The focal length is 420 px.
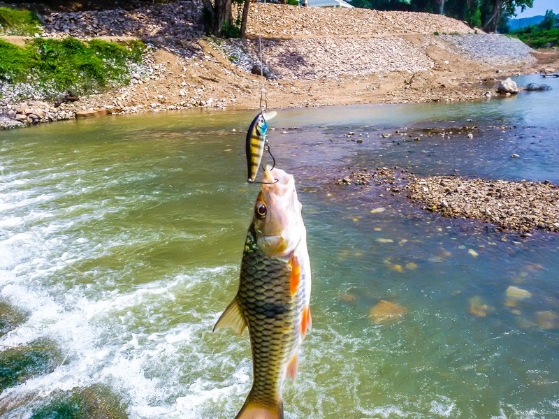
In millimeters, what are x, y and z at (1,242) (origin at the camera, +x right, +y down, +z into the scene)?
(-5782, 689, 8781)

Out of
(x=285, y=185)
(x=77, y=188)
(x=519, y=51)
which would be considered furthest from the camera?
(x=519, y=51)

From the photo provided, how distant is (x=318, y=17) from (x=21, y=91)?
110 feet

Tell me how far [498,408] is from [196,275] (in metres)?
4.53

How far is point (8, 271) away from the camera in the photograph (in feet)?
24.5

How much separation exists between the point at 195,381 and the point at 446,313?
10.9ft

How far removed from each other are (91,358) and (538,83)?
39162mm

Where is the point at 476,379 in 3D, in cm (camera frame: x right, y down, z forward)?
(211, 182, 453)

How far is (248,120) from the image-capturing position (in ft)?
74.7

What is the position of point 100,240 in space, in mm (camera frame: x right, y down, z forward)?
(-3599, 624, 8492)

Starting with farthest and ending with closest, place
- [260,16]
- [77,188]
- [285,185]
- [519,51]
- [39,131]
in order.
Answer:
[519,51] → [260,16] → [39,131] → [77,188] → [285,185]

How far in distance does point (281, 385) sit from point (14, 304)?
5.44 m

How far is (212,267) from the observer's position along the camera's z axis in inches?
282

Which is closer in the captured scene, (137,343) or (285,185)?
(285,185)

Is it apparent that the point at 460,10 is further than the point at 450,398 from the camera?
Yes

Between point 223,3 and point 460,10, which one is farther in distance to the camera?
point 460,10

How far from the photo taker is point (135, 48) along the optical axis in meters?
32.3

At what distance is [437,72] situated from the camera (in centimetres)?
3884

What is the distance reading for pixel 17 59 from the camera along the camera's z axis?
2730 cm

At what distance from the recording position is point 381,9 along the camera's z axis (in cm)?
7238

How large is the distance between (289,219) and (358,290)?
13.7 feet

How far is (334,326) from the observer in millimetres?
5469

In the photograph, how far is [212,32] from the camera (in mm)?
37625
